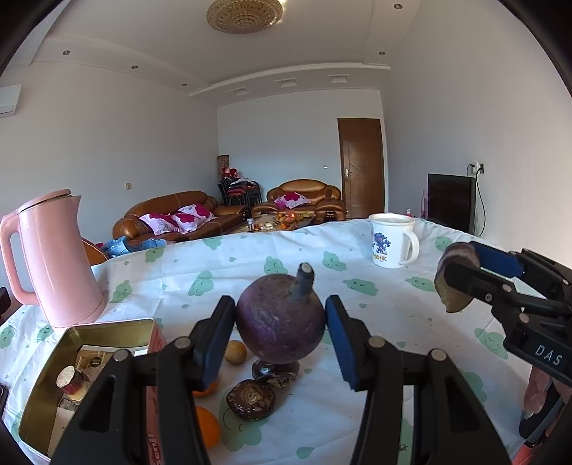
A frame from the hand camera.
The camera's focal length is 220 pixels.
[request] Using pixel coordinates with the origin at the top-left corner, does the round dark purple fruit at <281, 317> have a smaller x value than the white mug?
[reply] Yes
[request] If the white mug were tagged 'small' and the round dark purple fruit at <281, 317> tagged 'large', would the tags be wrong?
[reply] Yes
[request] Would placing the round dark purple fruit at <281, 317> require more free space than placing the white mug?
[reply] No
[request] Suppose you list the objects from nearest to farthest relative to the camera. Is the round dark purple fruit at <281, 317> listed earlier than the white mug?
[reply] Yes
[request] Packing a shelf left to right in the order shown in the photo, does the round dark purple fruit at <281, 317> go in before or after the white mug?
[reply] Before
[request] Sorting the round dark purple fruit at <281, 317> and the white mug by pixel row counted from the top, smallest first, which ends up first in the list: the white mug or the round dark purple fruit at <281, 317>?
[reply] The white mug
